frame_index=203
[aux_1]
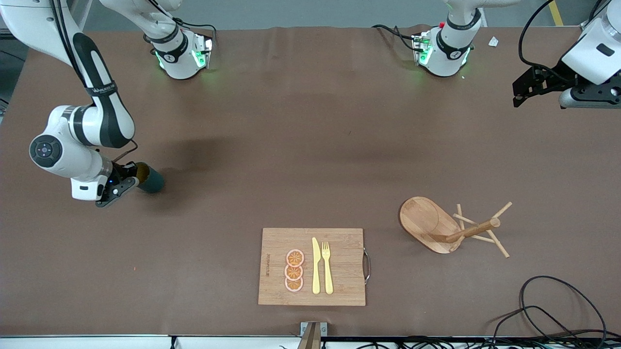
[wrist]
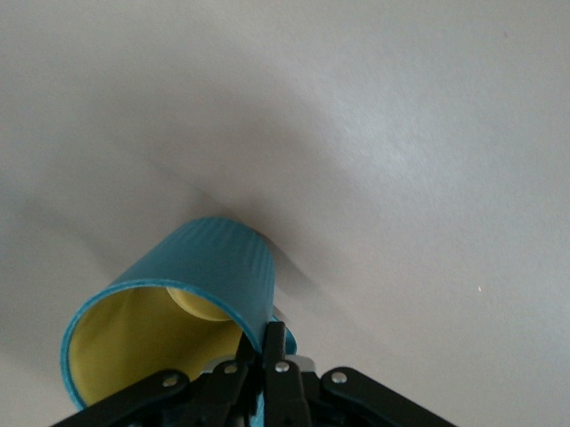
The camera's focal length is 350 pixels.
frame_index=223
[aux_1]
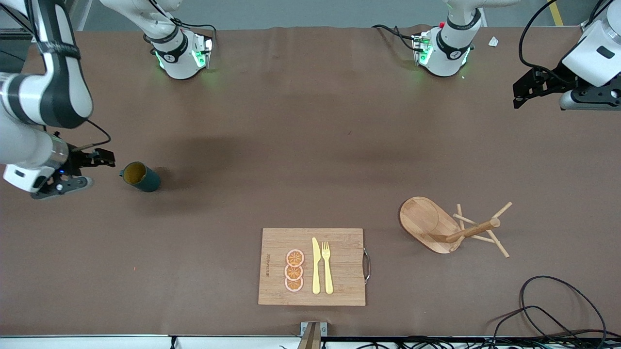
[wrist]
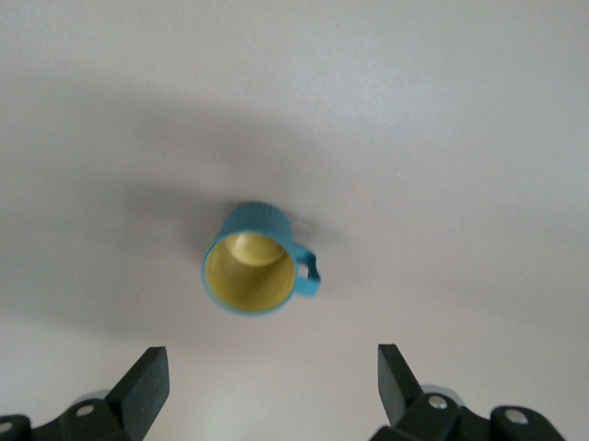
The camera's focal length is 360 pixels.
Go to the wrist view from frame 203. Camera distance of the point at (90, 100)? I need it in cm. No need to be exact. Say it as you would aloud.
Twenty centimetres.
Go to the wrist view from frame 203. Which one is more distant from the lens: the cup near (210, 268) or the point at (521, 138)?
The point at (521, 138).
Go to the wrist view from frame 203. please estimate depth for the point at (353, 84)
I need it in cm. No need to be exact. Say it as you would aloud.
Nineteen centimetres.
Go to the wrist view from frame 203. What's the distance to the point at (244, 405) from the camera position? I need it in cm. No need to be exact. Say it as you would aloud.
Eleven centimetres.
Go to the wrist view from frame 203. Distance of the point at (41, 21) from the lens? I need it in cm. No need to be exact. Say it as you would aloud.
Nineteen centimetres.
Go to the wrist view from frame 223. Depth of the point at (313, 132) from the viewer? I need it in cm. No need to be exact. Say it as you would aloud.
Thirty-six centimetres.
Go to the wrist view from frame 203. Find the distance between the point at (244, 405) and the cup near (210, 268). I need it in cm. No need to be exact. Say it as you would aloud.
Five centimetres.
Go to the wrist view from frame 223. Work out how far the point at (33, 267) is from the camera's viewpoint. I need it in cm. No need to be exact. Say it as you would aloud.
Forty centimetres.
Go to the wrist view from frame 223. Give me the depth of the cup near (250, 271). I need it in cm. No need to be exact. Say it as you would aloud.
Thirty-eight centimetres.
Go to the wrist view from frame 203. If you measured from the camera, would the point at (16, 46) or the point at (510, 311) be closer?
The point at (16, 46).
